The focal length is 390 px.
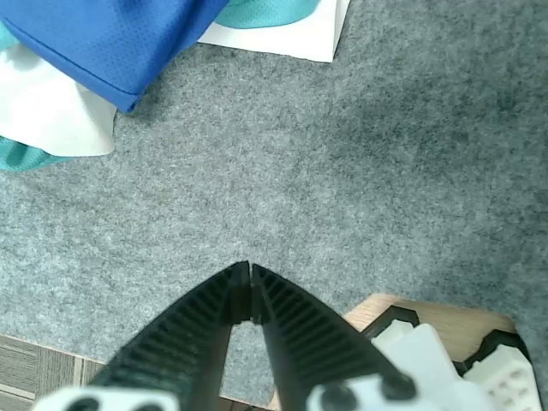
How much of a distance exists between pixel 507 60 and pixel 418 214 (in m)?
0.079

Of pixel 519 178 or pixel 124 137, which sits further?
pixel 124 137

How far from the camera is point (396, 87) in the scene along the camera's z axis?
18.2 centimetres

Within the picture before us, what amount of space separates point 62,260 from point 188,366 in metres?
0.180

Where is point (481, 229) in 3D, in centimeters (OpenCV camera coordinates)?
(10.3, 1.2, 19.2)

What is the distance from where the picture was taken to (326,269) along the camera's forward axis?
0.679 feet

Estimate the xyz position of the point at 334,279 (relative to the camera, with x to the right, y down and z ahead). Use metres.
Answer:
(0.033, 0.039, 0.207)

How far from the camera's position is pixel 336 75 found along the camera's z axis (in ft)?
0.605

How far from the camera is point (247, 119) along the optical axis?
195 millimetres

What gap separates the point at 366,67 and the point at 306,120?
0.037 m

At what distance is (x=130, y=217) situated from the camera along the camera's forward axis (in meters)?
0.218

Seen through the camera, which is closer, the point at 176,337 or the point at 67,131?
the point at 176,337

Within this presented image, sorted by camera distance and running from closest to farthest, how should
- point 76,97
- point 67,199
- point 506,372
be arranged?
point 76,97
point 506,372
point 67,199

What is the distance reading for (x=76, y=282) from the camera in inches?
9.16

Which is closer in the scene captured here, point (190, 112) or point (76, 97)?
point (76, 97)

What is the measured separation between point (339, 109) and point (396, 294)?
10.0cm

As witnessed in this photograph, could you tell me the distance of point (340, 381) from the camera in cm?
7.9

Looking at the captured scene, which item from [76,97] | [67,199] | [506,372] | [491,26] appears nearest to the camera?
[76,97]

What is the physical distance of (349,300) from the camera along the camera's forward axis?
20.8 centimetres

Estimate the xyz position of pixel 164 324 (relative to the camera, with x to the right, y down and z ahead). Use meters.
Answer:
(-0.027, 0.030, 0.098)

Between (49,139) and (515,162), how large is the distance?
0.204 m

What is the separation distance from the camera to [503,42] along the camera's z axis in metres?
0.172

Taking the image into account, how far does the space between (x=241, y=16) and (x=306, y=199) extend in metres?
0.090
